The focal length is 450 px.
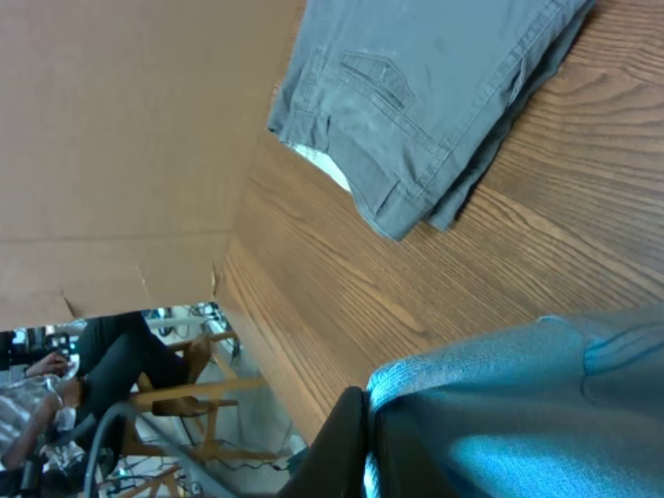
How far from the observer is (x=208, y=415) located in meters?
2.265

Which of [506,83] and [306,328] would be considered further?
[306,328]

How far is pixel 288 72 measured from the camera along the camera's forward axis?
1.857ft

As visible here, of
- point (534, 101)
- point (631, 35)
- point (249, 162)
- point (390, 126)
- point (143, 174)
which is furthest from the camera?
point (249, 162)

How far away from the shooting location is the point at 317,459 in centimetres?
6.3

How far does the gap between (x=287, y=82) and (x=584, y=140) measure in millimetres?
358

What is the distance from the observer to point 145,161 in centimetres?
68.7

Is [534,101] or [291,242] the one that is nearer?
[534,101]

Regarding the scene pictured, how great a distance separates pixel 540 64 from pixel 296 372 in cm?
50.0

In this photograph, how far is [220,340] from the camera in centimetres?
251.5

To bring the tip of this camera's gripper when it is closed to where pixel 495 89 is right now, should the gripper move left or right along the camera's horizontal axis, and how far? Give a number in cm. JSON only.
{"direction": "right", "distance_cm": 12.2}

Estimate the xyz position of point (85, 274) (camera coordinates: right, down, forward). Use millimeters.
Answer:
(-390, 40, 743)

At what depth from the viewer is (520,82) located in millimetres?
341

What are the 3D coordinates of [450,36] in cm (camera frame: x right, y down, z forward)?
(10.1, -18.1, 37.4)

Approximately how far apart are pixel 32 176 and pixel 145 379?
166.8 centimetres

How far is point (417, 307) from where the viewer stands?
1.578 ft

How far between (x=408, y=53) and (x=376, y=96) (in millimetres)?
57

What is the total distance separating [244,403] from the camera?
96.12 inches

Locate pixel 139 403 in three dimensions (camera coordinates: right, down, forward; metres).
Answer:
(-0.821, 0.660, 1.988)

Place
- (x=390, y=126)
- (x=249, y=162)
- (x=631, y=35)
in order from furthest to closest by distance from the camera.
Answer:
(x=249, y=162), (x=390, y=126), (x=631, y=35)

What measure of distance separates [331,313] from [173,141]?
352 millimetres

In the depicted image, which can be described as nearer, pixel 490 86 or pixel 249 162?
pixel 490 86

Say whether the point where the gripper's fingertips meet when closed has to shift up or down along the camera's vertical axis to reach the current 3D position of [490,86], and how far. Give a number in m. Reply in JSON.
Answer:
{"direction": "up", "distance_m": 0.164}

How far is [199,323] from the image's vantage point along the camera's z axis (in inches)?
102.80

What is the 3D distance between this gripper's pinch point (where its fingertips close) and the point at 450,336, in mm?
371

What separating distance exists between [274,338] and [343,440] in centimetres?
65.6

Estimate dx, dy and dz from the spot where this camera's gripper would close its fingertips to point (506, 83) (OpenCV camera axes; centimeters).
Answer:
(13.0, -16.4, 24.6)
